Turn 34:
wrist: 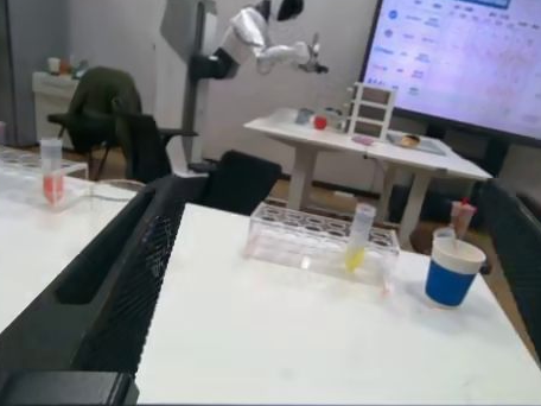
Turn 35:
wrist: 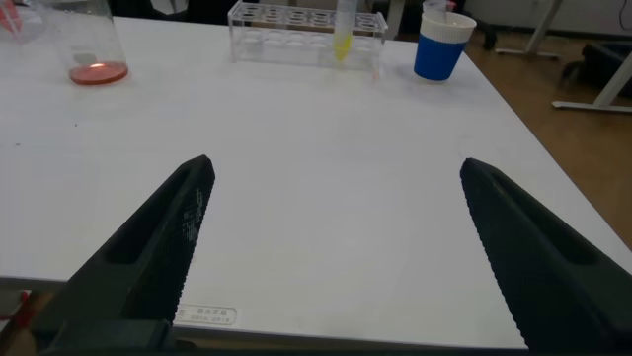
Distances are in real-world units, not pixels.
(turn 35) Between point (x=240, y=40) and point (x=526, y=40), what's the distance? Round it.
~3.5 m
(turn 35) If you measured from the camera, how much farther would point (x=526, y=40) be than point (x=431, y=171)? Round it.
~2.7 m
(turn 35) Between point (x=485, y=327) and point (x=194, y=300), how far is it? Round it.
~0.2 m
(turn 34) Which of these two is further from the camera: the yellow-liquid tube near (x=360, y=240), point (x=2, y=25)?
point (x=2, y=25)
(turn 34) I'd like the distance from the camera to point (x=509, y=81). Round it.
~2.7 m
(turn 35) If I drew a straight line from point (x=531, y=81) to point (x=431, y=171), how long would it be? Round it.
~2.5 m
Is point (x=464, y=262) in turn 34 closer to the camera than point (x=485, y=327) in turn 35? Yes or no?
no
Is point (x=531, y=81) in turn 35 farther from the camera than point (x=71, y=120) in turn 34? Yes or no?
no
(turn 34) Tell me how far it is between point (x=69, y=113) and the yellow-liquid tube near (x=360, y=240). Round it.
~2.9 m
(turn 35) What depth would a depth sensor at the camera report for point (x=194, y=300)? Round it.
~0.2 m
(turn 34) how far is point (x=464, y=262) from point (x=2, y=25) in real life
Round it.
~3.6 m
